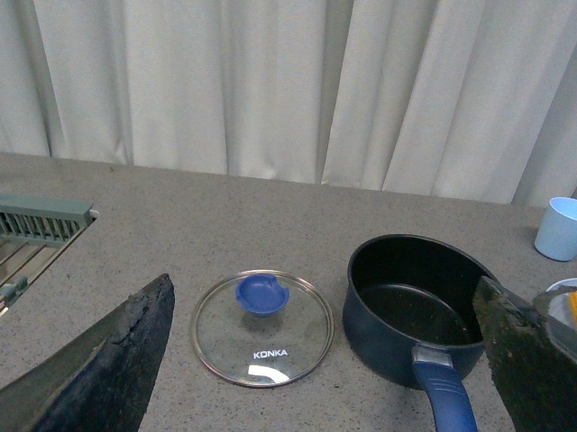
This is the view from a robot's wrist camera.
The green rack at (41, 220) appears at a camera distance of 0.62 metres.
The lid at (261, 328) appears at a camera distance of 0.42 metres.
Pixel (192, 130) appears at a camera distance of 0.70 metres.
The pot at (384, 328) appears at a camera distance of 0.33 metres.
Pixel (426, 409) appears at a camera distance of 0.35 metres.
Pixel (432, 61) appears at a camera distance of 0.58 metres.
